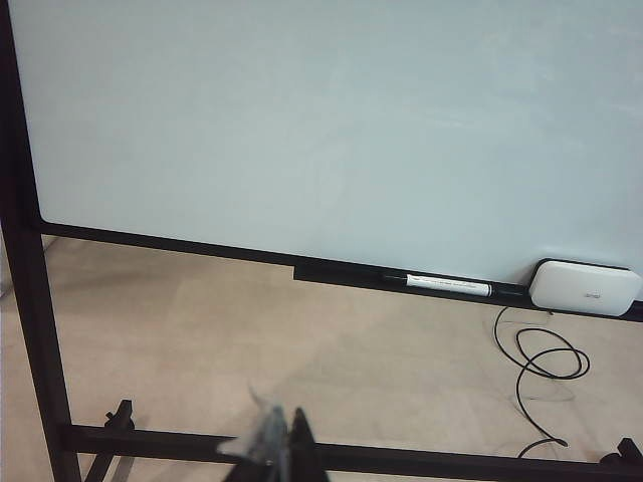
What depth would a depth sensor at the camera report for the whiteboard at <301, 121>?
48.0 centimeters
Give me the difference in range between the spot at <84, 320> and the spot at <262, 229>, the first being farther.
84.1 centimeters
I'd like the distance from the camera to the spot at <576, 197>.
52.8 centimeters
